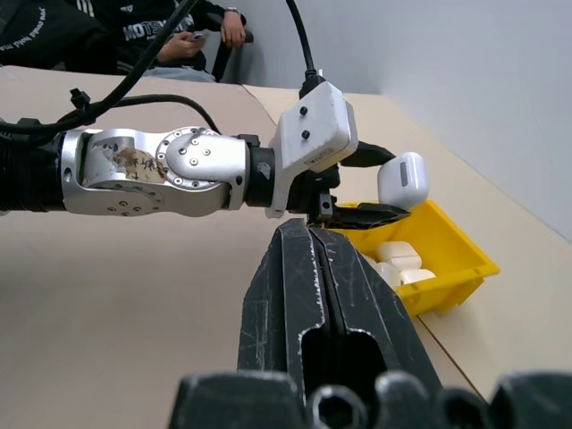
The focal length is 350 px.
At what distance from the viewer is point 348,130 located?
0.696ft

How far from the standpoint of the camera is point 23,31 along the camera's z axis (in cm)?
88.1

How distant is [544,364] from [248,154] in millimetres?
380

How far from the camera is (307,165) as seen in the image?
238 mm

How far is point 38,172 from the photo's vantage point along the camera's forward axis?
0.763 feet

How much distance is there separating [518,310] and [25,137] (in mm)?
522

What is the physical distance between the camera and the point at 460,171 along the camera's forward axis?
67.2 centimetres

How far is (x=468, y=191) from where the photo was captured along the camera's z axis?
2.049 feet

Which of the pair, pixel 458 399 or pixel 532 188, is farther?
pixel 532 188

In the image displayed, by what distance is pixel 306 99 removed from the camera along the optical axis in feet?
0.78

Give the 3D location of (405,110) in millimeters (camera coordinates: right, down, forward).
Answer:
(280, -234, 793)

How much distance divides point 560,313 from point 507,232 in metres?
0.15

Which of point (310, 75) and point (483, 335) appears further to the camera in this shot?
point (483, 335)

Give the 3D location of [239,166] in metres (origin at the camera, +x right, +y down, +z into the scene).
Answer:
(-0.030, -0.033, 0.249)

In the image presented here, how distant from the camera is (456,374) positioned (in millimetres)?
331

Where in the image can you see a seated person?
[171,40]

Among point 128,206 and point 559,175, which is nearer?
point 128,206

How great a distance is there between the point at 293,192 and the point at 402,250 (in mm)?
200
